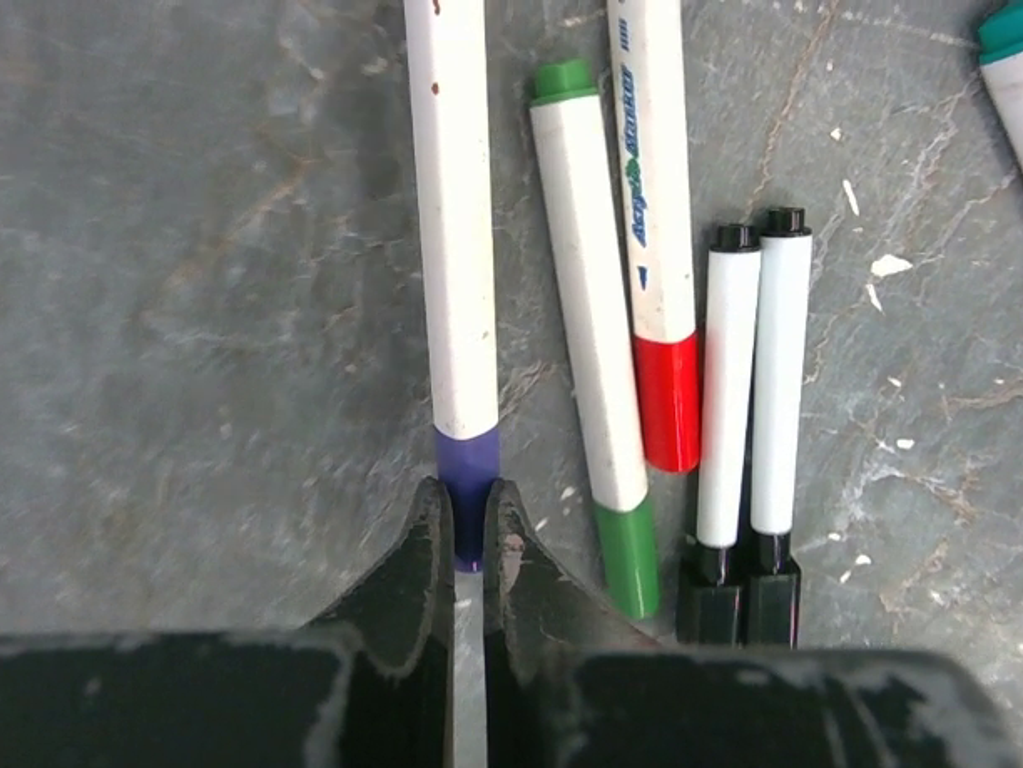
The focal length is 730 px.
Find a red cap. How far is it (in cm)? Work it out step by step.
Position in the image: (666, 360)
Endpoints: (665, 343), (673, 472)
Apparent size = √((673 - 665)² + (472 - 343)²) = 129 px
Actual size ≈ 2.9 cm
Distance = focal length × actual size / apparent size = 730 × 2.9 / 129 = 16.4 cm
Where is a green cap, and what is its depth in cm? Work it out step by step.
Position in the image: (562, 79)
Endpoints: (535, 85), (590, 76)
Apparent size = √((590 - 535)² + (85 - 76)²) = 56 px
Actual size ≈ 1.0 cm
Distance = focal length × actual size / apparent size = 730 × 1.0 / 56 = 13.0 cm
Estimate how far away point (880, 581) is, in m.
0.178
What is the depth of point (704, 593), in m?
0.168
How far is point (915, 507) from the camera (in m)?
0.171
